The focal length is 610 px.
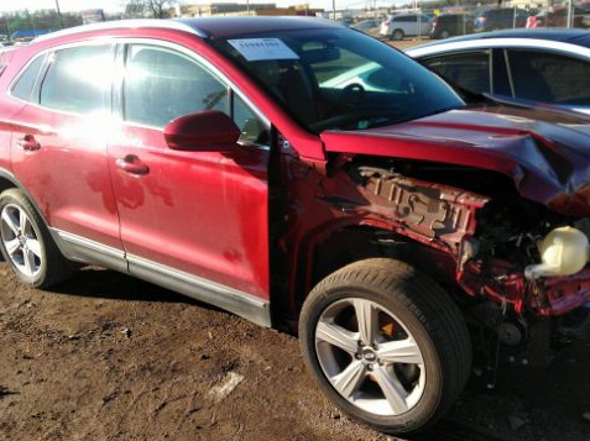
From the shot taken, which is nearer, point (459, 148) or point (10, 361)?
point (459, 148)

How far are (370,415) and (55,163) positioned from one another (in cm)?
259

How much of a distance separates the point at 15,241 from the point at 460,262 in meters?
3.75

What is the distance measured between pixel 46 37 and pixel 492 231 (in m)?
3.46

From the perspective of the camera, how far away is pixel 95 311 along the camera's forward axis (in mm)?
4326

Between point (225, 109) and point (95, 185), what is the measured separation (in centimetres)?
116

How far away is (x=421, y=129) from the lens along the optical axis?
2775 millimetres

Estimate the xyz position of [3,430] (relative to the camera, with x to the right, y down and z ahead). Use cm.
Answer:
(-145, 105, 310)

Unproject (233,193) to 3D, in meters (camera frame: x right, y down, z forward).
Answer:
(-0.30, -0.13, 3.01)

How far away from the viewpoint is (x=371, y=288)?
2.55m

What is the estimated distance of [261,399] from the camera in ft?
10.4

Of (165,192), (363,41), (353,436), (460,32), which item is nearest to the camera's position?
(353,436)

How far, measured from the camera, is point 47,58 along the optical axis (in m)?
4.27

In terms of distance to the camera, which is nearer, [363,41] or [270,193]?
[270,193]

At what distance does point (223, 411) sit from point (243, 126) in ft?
4.71

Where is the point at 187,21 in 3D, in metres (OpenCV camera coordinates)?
(-0.61, -1.14, 3.55)

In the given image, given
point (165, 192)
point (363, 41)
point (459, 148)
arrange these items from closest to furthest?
point (459, 148), point (165, 192), point (363, 41)

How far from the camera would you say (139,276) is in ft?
12.6

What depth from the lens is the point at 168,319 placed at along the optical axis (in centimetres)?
410

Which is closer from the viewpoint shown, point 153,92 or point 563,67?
point 153,92

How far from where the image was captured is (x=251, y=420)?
9.84 ft

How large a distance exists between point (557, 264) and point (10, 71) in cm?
403

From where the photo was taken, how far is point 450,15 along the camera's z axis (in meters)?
35.5
